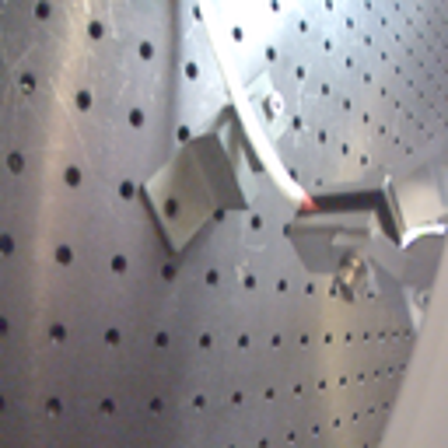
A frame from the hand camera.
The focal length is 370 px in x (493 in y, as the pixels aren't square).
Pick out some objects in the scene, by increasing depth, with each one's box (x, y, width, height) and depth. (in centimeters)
- gray metal block: [144, 119, 115, 133]; 17.0 cm
- metal screw: [266, 91, 18, 28]; 19.9 cm

